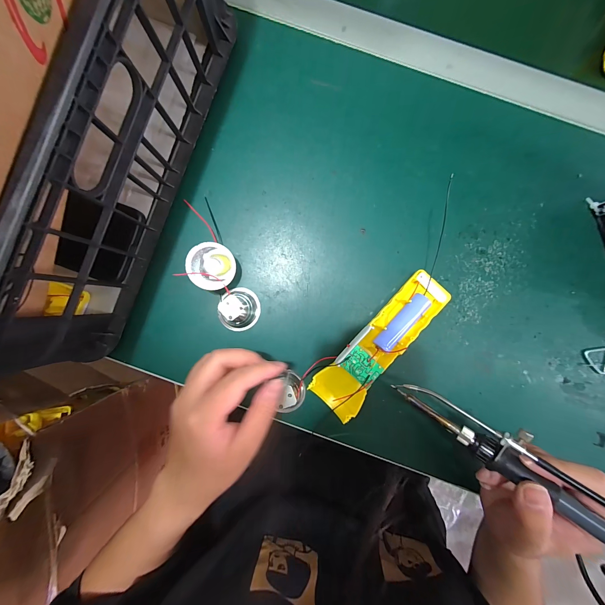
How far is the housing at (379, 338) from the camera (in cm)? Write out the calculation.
Edge pixels: (441, 285), (326, 404)
True size ≈ 16.5 cm
Size in pixels = √((441 − 326)² + (404 − 285)²) = 165 px
Focal length ≈ 270 px
Distance from the camera = focal length × true size / size in pixels = 270 × 16.5 / 165 = 27.0 cm
